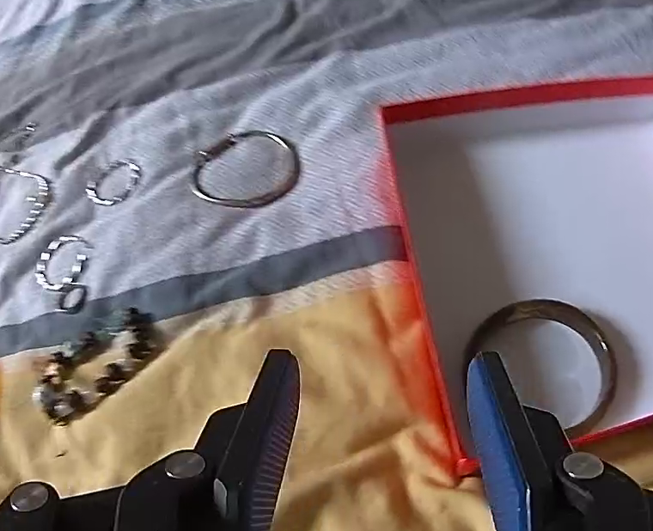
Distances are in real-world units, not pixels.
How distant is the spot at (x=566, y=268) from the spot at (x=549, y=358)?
5.5cm.
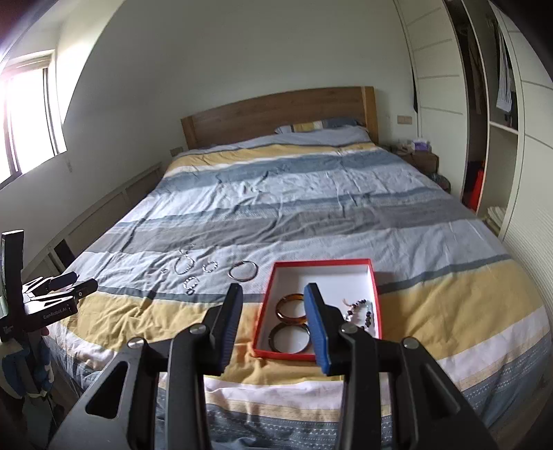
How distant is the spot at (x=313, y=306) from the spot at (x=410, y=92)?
232.4cm.
